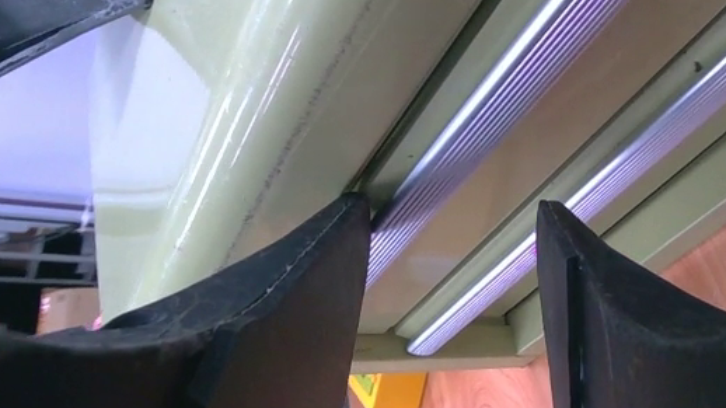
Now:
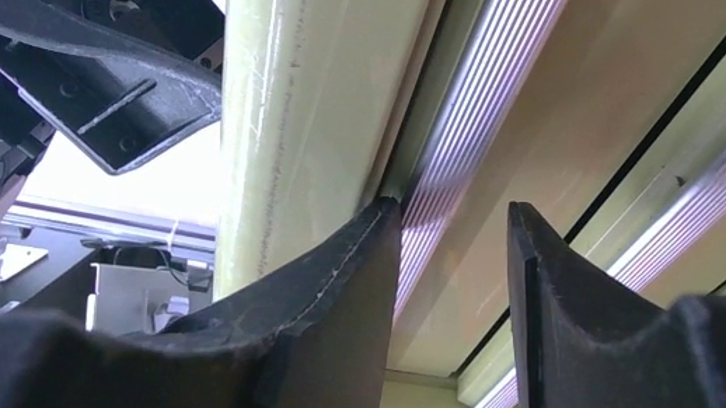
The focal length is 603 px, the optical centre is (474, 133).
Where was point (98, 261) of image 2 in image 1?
out of view
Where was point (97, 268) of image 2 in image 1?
out of view
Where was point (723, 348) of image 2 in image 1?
on the gripper
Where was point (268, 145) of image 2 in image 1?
out of view
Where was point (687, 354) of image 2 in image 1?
on the gripper
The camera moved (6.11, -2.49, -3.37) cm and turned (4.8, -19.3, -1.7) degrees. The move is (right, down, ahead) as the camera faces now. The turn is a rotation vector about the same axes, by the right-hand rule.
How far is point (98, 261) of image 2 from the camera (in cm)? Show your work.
In image 1: out of view, so can't triangulate
Depth ≈ 87.6 cm
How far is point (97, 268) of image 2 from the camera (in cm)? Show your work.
In image 1: out of view, so can't triangulate
Depth ≈ 85.0 cm
